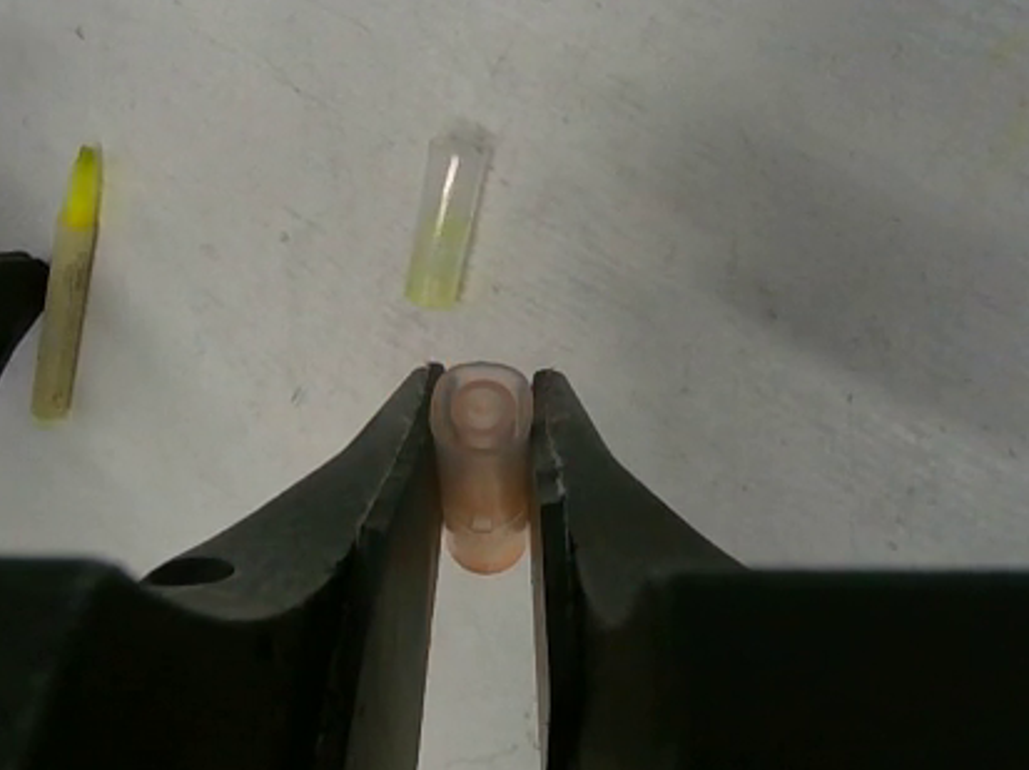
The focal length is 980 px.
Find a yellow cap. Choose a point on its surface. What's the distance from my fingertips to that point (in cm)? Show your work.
Where the fingertips would meet: at (490, 395), depth ≈ 14.9 cm
Yellow cap: at (83, 190), depth ≈ 29.9 cm
Ahead = object depth − fingertip depth = 29.9 − 14.9 = 15.0 cm
Right of the fingertips ≈ -13.2 cm
Down from the fingertips ≈ -4.6 cm
Total distance = √(ahead² + right² + down²) = √(15.0² + (-13.2)² + (-4.6)²) = 20.5 cm
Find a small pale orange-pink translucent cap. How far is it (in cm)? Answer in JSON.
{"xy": [484, 487], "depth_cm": 12.9}
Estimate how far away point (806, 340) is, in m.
0.191
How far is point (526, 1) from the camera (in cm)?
20.7
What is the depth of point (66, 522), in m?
0.353
